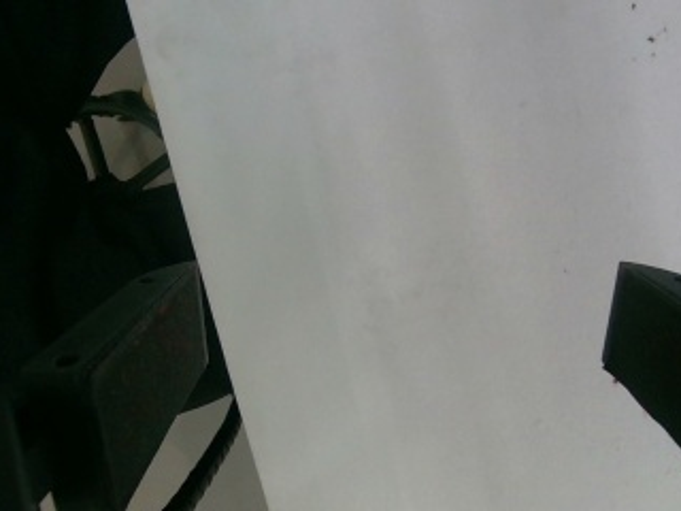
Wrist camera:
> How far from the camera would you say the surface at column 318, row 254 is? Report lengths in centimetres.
18.7
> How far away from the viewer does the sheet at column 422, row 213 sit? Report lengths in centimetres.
18.0
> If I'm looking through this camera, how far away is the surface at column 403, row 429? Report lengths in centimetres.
19.2
